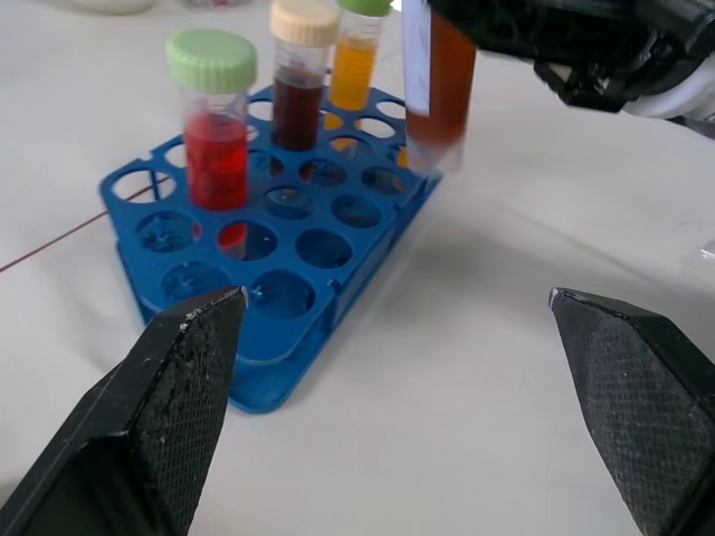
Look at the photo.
i need the depth for the spot at pixel (83, 285)
Answer:
roughly 0.221 meters
Quick one: the spot at pixel (348, 41) or the spot at pixel (116, 371), which is farther out from the camera?
Answer:
the spot at pixel (348, 41)
i need the depth for the spot at pixel (645, 382)
Answer:
roughly 0.068 meters
Report the depth value at the spot at pixel (200, 318).
Answer:
roughly 0.075 meters
What distance separates the spot at pixel (148, 166) from the camera?
Answer:
roughly 0.228 meters
